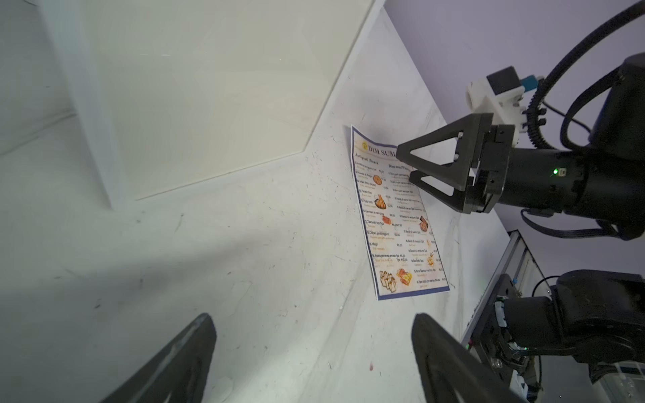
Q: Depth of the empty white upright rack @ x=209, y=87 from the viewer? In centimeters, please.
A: 11.7
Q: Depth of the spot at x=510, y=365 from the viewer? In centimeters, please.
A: 31.4
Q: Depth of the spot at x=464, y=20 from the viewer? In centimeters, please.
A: 55.8
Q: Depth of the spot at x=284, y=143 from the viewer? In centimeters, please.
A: 20.4
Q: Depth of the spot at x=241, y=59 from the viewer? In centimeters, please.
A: 11.6
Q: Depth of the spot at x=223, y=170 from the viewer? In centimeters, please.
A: 18.3
